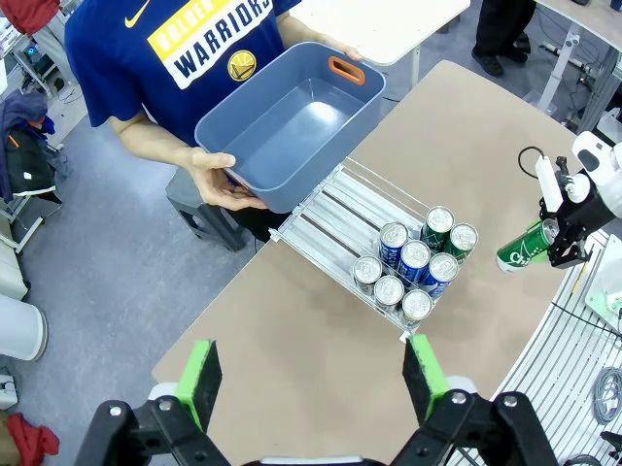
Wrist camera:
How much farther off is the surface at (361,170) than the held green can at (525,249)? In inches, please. By about 12.6 inches.
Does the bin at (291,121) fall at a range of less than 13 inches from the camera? No.
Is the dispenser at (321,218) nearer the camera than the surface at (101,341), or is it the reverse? The dispenser at (321,218) is nearer the lens.
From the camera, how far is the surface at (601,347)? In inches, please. Maybe 26.5 inches.
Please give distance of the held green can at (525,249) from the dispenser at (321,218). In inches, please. Just about 17.5 inches.
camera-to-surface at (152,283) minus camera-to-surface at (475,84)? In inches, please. 36.6 inches, approximately.
